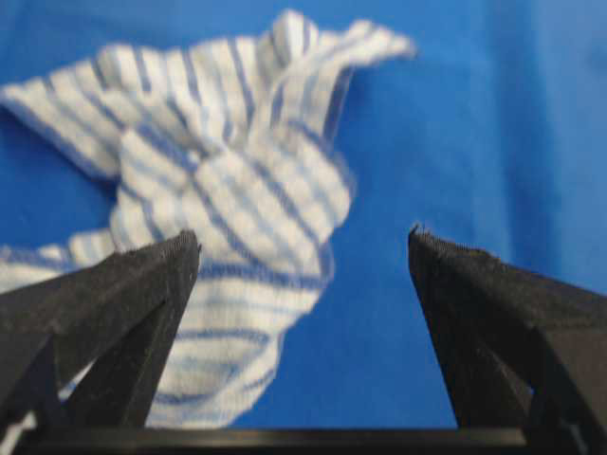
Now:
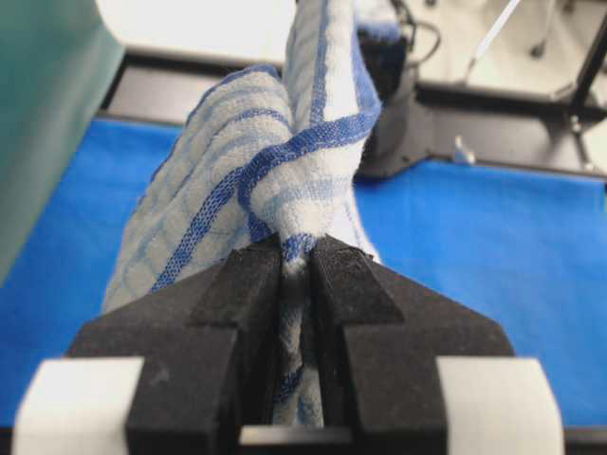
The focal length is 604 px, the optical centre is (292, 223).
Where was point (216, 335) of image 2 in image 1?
on the gripper
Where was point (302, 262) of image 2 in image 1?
moved
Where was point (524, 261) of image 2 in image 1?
out of view
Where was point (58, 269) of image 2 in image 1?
out of view
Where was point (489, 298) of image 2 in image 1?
out of view
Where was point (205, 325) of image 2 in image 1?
on the gripper
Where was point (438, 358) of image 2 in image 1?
on the gripper
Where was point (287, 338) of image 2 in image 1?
moved
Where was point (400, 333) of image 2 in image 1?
on the gripper
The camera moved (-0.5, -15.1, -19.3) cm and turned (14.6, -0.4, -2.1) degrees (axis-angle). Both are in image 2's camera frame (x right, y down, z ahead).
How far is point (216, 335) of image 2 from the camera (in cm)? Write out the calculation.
Same point in image 1: it moves with the camera, so can't triangulate
Depth by eye: about 9.0 cm
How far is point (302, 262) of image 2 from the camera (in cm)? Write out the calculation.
Same point in image 1: it moved, so can't triangulate
Depth by eye: about 12.8 cm
